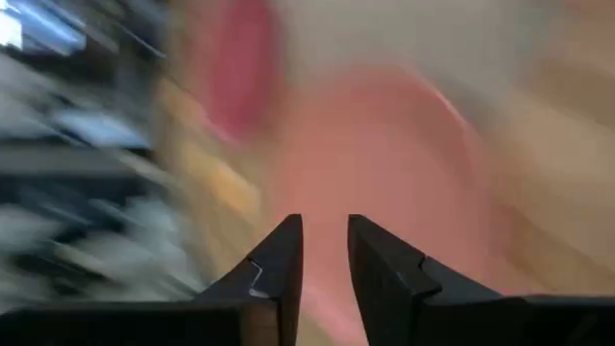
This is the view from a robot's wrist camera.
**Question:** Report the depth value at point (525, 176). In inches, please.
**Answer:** 6.8

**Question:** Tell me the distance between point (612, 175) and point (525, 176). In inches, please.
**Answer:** 1.3

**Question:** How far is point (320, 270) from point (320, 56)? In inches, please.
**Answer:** 7.3

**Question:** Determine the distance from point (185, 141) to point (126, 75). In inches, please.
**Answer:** 11.5

